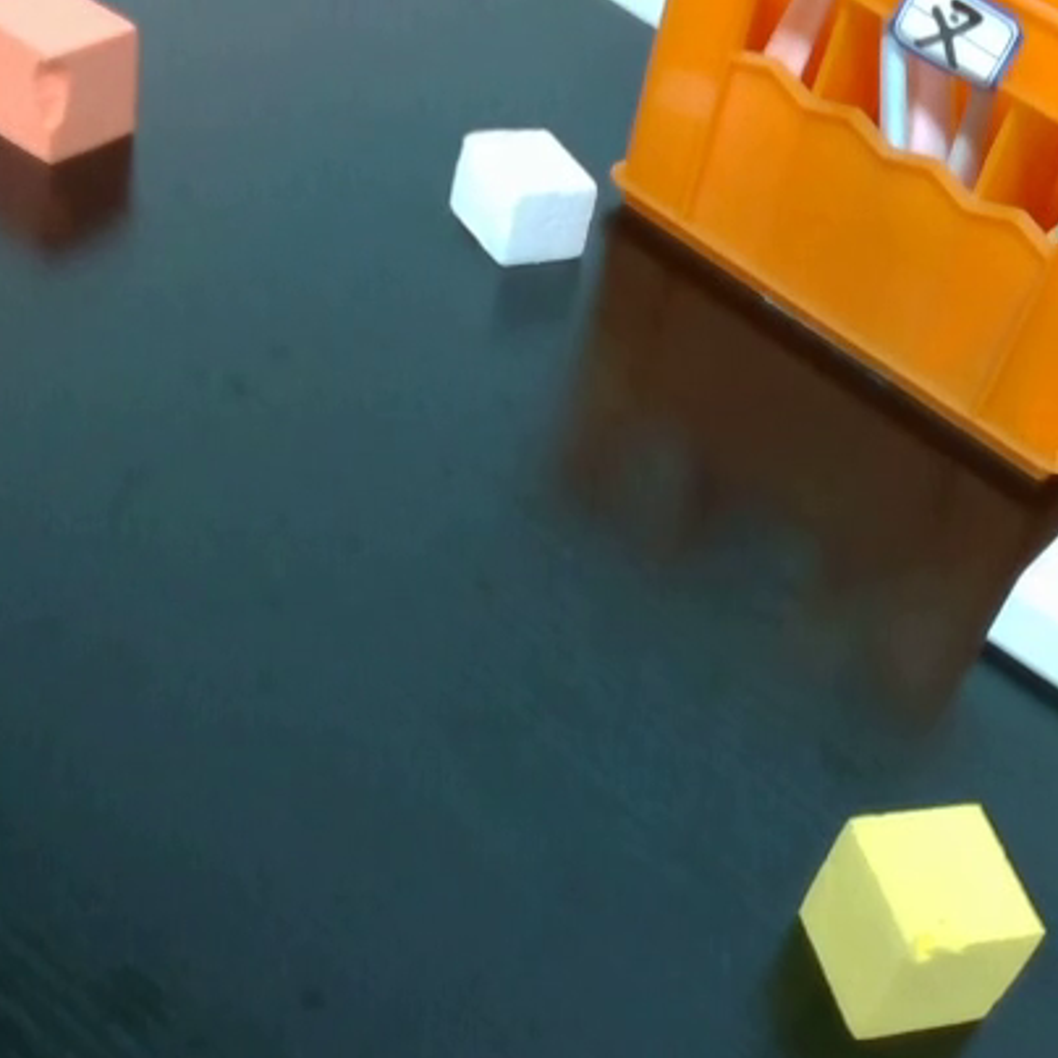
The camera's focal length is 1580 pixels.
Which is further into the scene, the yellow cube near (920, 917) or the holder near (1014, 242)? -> the holder
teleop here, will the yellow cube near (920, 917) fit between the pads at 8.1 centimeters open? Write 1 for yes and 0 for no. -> 1
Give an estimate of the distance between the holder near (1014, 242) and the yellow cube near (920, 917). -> about 0.244 meters
